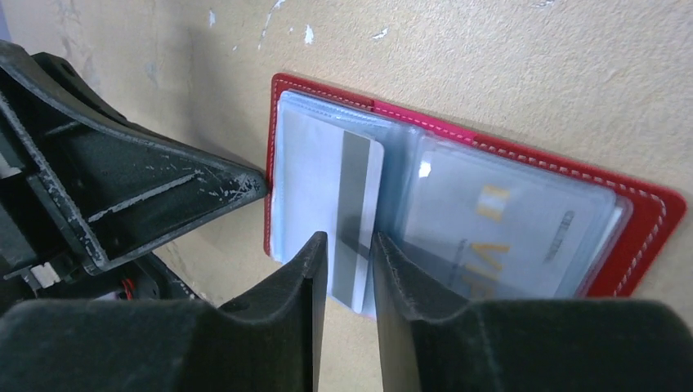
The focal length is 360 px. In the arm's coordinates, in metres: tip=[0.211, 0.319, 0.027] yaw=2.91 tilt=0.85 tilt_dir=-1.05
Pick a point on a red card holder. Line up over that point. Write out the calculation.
Red card holder: pixel (658, 203)
Going straight down, the gripper lands at: (358, 233)
Error right in the picture ~ 0.096 m
Error up in the picture ~ 0.030 m
Picture right, in the arm's axes = (cos(yaw), sin(yaw)) = (cos(2.91), sin(2.91)) = (-0.973, 0.230)
Picture up, in the arm's axes = (-sin(yaw), cos(yaw)) = (-0.230, -0.973)
Move = error right * picture right + error up * picture up = 0.096 * (-0.973, 0.230) + 0.030 * (-0.230, -0.973) = (-0.100, -0.007) m
Target = tip + move = (0.211, 0.319) + (-0.100, -0.007) = (0.111, 0.312) m
Distance to move = sqrt((-0.100)**2 + (-0.007)**2) = 0.100 m
Lined up already (within 0.02 m)? 0.100 >= 0.02, so no
